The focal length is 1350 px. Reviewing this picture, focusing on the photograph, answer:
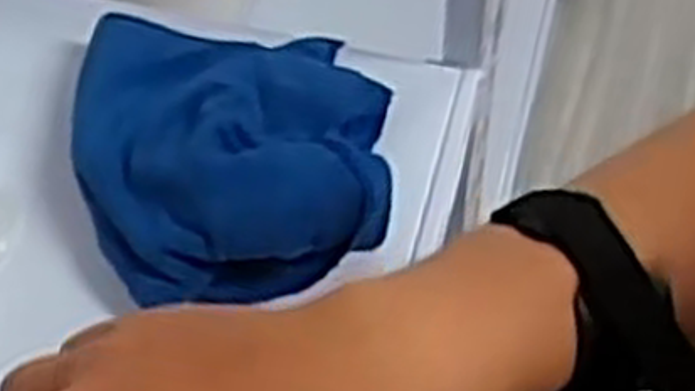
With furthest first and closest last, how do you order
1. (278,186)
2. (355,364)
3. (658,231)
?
(278,186) > (658,231) > (355,364)

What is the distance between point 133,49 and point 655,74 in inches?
61.39

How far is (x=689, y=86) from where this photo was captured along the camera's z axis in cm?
217.8

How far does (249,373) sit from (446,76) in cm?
44.5

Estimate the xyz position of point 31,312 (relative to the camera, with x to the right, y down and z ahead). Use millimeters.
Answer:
(-173, 64, 746)

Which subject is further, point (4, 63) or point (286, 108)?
point (4, 63)

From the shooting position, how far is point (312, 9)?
1.035 m

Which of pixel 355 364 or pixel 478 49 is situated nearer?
pixel 355 364

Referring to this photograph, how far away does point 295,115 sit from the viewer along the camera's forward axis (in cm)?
73.1

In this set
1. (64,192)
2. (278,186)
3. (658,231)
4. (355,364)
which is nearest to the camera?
(355,364)

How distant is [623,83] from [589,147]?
0.422ft

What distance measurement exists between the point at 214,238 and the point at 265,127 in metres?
0.072

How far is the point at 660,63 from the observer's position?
7.155ft

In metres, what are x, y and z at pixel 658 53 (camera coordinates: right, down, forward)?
(0.510, -0.233, 2.180)

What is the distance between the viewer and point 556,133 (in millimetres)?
2162

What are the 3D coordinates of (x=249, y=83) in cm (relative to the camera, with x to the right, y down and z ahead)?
(-5.3, -6.0, 72.5)

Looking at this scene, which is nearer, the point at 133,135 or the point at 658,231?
the point at 658,231

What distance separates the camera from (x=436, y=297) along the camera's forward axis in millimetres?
404

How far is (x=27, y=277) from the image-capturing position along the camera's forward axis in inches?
29.52

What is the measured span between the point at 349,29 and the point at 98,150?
0.352 meters

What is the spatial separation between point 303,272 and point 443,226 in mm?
132

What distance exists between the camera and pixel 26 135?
78.9 centimetres

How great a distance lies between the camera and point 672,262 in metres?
0.466
